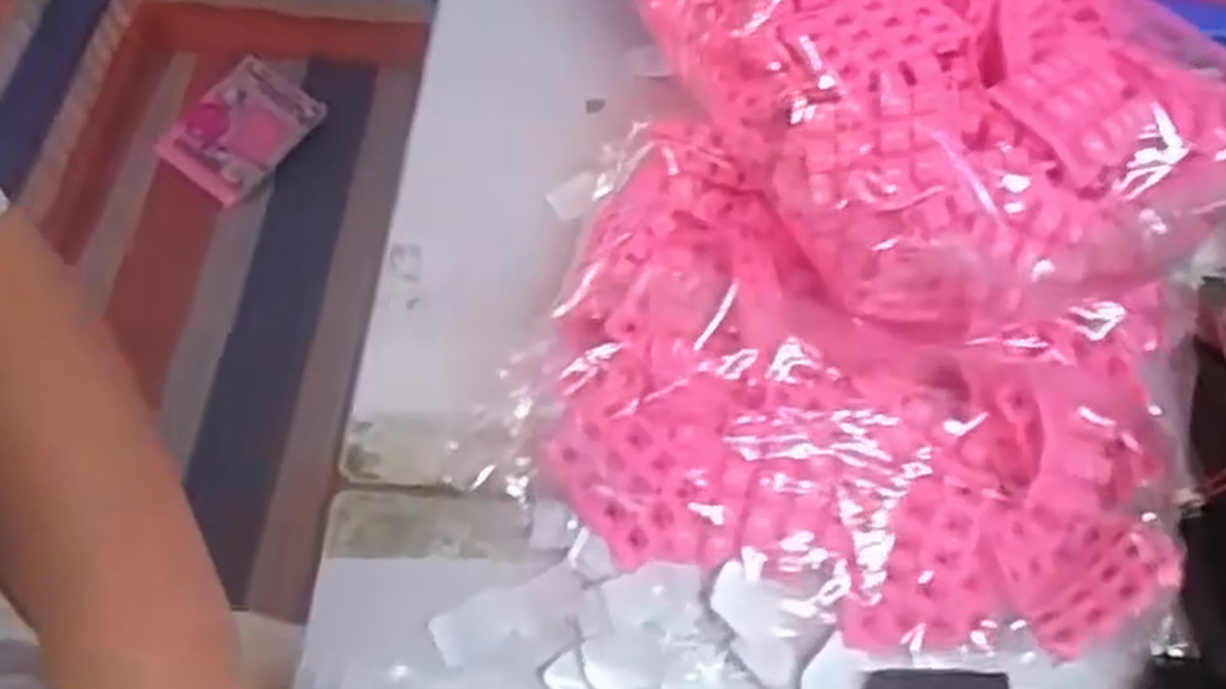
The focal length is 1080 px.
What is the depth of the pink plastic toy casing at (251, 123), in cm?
128.1
